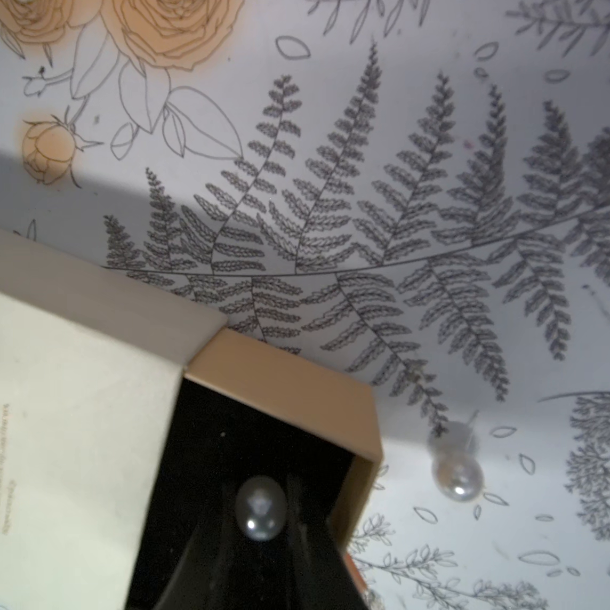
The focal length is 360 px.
Prompt: Is the width of the tiny shiny bead at x=260, y=506 above 3 cm? True or false?
Response: false

